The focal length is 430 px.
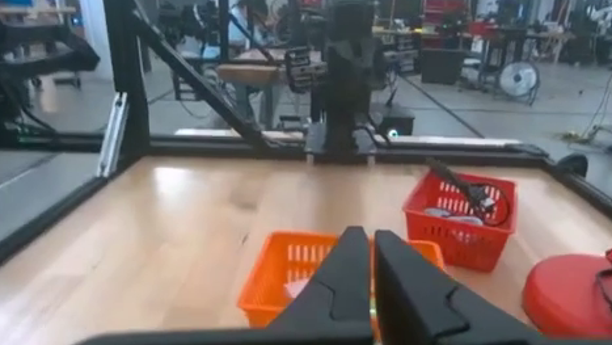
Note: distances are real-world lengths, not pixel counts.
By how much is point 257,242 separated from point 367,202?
0.601 ft

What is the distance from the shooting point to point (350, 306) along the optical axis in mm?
67

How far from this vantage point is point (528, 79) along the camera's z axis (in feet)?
13.938

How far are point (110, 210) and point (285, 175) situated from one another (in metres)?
0.259

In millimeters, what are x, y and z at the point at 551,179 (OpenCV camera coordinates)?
(425, 11, 708)

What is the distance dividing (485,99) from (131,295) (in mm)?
4558

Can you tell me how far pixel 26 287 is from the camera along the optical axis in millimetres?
404

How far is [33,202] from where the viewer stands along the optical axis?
0.588 m

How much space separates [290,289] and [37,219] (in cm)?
35.1

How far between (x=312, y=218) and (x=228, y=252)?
5.02 inches

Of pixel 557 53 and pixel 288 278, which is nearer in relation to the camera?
pixel 288 278

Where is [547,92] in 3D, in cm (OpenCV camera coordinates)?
(249.7, -82.9, 425.1)

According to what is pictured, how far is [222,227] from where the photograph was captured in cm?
52.4

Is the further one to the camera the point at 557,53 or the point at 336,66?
the point at 557,53

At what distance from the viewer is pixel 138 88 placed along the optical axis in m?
0.734

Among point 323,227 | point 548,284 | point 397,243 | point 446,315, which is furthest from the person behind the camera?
point 323,227

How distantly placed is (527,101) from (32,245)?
4686 mm

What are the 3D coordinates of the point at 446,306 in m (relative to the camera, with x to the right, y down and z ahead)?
(0.023, 0.022, 0.067)

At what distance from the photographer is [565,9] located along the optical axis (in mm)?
4047

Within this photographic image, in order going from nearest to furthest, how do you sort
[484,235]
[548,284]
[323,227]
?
[548,284]
[484,235]
[323,227]

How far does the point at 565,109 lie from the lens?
13.690ft

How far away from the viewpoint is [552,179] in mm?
708
